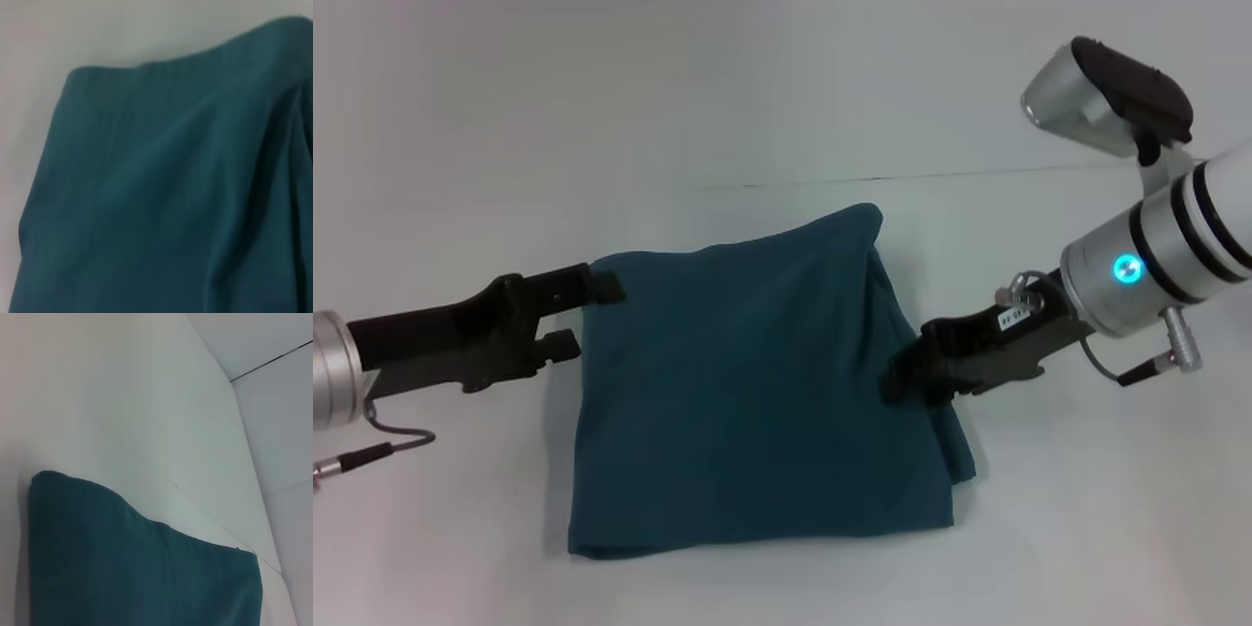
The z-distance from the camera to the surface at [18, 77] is 455 mm.
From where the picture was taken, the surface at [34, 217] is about 315 mm away.
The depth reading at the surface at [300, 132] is 226 mm.
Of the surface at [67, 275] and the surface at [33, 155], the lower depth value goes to the surface at [67, 275].
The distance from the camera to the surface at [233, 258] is 220 mm.
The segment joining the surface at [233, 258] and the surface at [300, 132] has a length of 83 mm.
